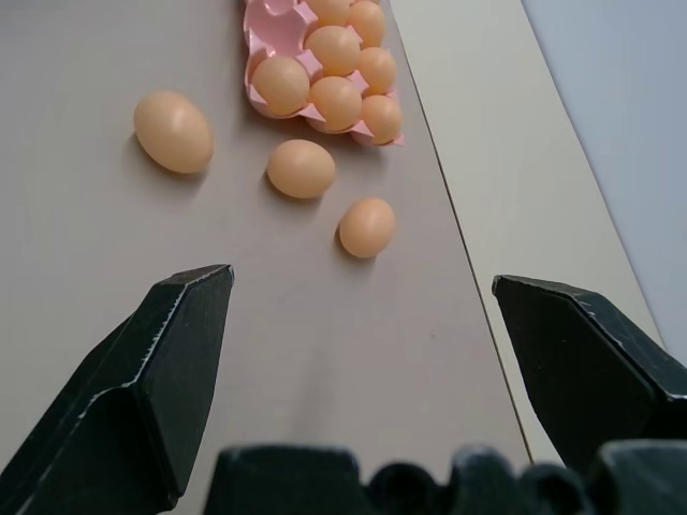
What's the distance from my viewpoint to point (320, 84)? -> 31.5 centimeters.
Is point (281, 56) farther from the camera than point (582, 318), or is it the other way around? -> Point (281, 56).
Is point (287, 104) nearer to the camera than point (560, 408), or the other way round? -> Point (560, 408).
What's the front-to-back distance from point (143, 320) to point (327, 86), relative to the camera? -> 24.7 centimeters.
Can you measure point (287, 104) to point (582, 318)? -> 25.7 centimeters.
